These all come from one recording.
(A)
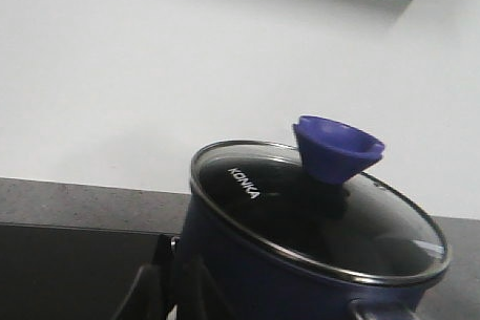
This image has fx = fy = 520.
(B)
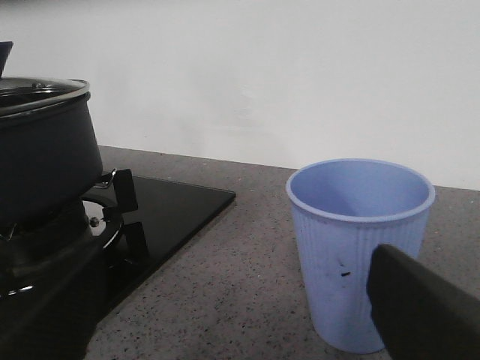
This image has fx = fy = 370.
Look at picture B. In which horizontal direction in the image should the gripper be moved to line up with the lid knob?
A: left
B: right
A
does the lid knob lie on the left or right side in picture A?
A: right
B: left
A
